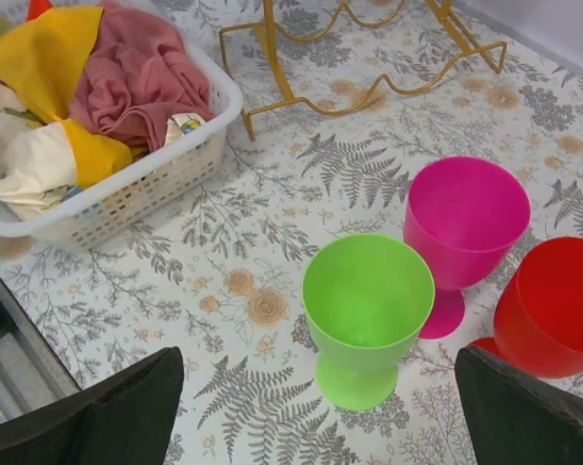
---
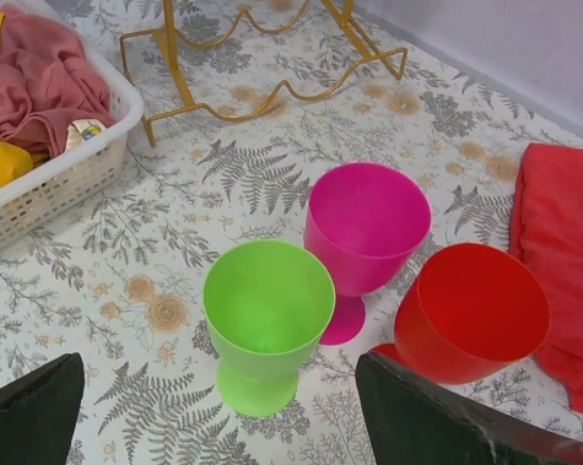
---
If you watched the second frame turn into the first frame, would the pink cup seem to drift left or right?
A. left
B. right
B
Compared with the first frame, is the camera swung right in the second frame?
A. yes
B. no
A
